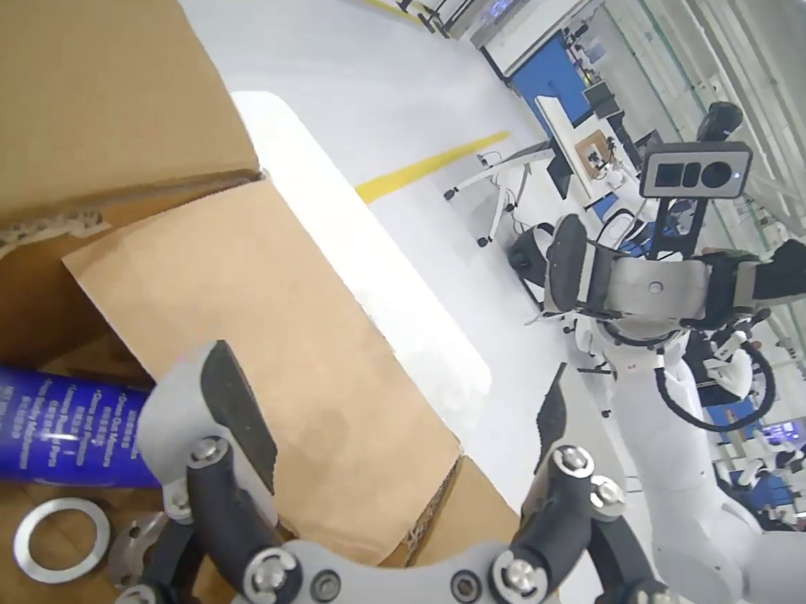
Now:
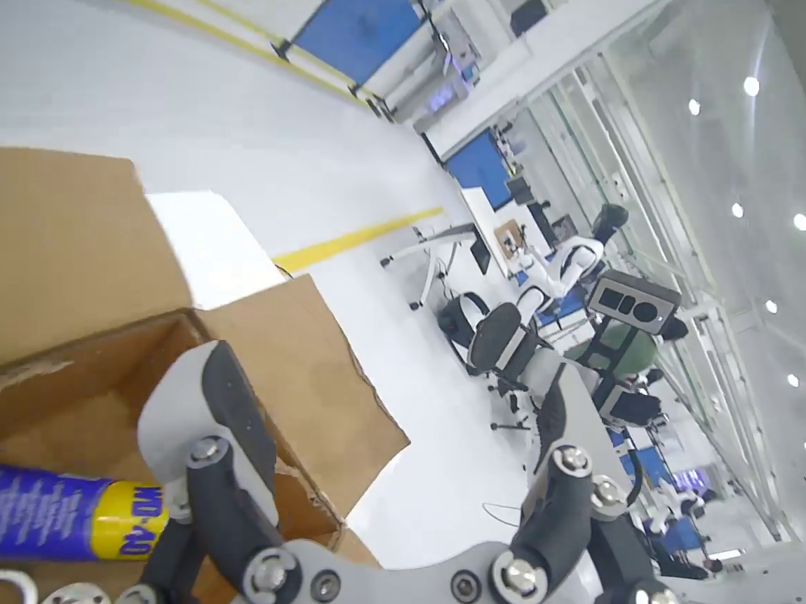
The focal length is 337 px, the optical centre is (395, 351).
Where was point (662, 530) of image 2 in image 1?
[751, 484]
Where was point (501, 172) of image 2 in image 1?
[577, 81]
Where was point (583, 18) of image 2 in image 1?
out of view
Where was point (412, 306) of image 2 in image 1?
[480, 242]
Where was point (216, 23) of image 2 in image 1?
out of view
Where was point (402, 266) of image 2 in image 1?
[467, 198]
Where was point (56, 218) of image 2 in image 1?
[73, 30]
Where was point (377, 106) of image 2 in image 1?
[430, 20]
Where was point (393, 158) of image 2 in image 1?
[452, 78]
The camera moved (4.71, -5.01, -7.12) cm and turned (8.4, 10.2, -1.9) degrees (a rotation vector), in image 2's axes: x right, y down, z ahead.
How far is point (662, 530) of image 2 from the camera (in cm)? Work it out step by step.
In image 1: (751, 484)
Lens distortion: too large to triangulate
Depth by eye ≈ 447.6 cm
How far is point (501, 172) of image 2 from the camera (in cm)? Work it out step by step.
In image 1: (577, 81)
Lens distortion: too large to triangulate
Depth by eye ≈ 598.1 cm
